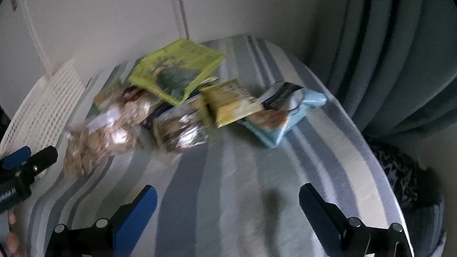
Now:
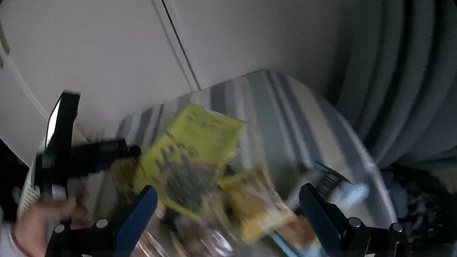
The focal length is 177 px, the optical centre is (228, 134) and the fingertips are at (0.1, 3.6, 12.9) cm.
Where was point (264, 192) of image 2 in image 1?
[238, 89]
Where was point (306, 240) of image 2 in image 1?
[273, 125]
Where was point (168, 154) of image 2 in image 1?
[163, 60]
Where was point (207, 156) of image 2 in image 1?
[193, 65]
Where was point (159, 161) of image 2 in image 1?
[155, 63]
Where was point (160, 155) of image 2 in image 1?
[156, 60]
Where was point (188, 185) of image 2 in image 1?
[176, 79]
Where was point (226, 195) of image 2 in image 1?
[205, 95]
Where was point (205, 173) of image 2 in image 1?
[190, 73]
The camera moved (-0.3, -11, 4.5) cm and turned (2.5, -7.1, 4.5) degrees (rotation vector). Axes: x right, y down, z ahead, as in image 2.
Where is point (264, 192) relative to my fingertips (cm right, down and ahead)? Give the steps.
Match in image 1: (238, 89)
Lens distortion: small
Corrected for the turn = (238, 89) rotated by (-2.5, 7.1, -4.5) degrees = (257, 95)
Parallax in y = 95 − 192 = -97 px
Pixels from centre = 95 − 134 = -39 px
Depth = (focal length × move down − pixels from centre × move ahead) / parallax = (177 × (-11) − (-39) × 4.5) / (-97) = (-1947 − (-175.5)) / (-97) = -1771.5 / (-97) = 18.3 cm
Right of the camera ≈ 3.9 cm
Down from the camera ≈ 6.3 cm
From the fingertips = (right, down, depth) − fingertips = (3.9, 6.3, 18.3) − (0.1, 3.6, 12.9) = (3.8, 2.7, 5.4) cm
If I closed now, would that point be between the fingertips? no
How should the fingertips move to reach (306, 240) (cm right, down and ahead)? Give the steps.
Match in image 1: (273, 125)
Lens distortion: too large to triangulate
Depth ≈ 13.6 cm
Right of the camera ≈ 7.5 cm
Down from the camera ≈ 10.2 cm
From the fingertips = (right, down, depth) − fingertips = (7.5, 10.2, 13.6) − (0.1, 3.6, 12.9) = (7.4, 6.6, 0.7) cm
If I closed now, would that point be between the fingertips? no
